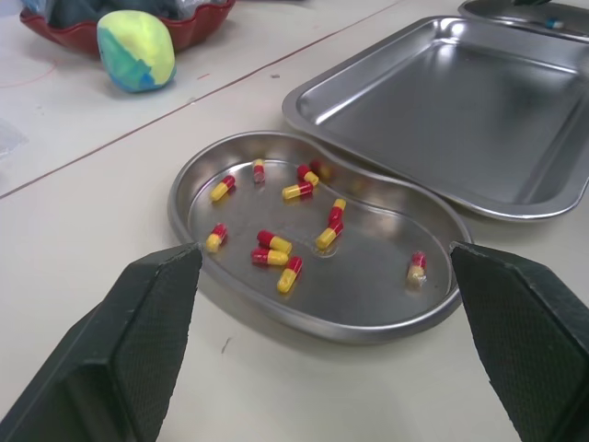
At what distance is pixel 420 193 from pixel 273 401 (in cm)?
13.6

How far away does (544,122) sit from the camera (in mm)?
299

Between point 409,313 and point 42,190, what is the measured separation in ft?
0.80

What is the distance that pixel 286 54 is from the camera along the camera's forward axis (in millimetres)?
397

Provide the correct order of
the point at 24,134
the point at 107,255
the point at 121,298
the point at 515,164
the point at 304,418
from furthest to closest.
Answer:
the point at 24,134
the point at 515,164
the point at 107,255
the point at 304,418
the point at 121,298

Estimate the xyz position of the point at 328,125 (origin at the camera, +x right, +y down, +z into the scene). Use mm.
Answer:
(26, -80, 298)

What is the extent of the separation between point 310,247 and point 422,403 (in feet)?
0.32

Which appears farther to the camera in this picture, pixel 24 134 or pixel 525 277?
pixel 24 134

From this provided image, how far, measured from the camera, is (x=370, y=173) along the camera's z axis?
0.724ft

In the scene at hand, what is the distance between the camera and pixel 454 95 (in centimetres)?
33.2

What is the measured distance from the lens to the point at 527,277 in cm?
6.9

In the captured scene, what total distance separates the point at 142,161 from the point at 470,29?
1.272 ft

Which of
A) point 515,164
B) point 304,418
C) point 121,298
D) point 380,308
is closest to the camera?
point 121,298

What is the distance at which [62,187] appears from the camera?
0.796 ft

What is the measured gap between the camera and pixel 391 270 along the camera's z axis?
19.5cm

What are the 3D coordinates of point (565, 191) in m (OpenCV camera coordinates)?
(0.153, -0.018, 0.203)

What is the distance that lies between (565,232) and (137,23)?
1.147ft

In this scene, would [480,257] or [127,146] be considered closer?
[480,257]

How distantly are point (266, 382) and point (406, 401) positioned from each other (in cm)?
5.8

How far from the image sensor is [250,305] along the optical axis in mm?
164

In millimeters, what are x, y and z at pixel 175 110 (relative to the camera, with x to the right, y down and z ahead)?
(-107, -98, 315)

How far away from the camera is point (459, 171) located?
25.4 cm

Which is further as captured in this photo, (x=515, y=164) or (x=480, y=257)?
(x=515, y=164)
